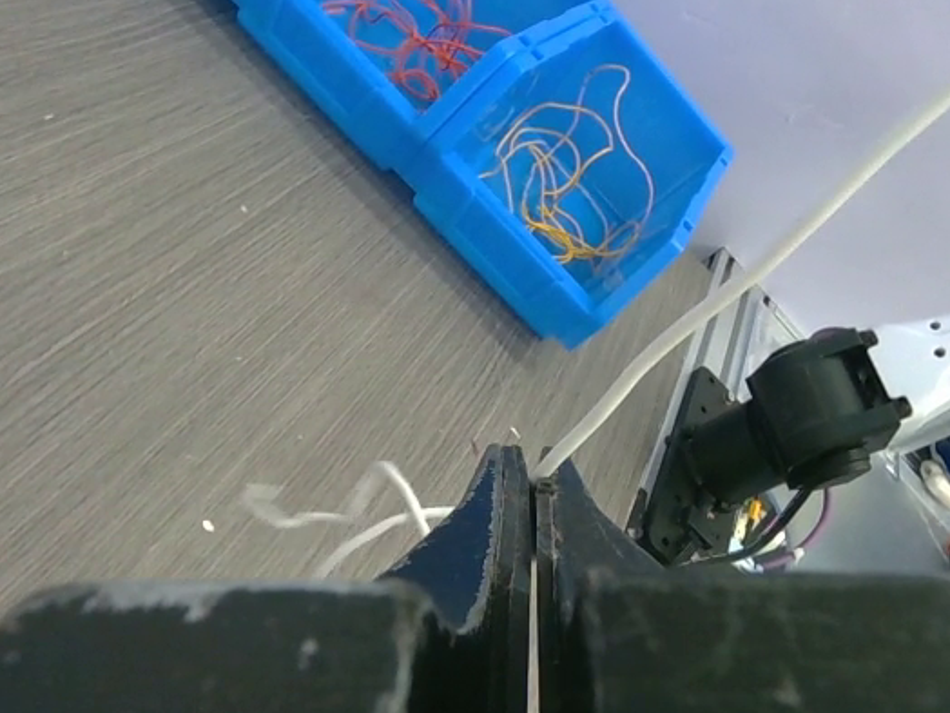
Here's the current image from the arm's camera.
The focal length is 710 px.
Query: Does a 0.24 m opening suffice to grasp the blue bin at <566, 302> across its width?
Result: yes
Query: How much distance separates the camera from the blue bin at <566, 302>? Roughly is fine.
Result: about 44 cm
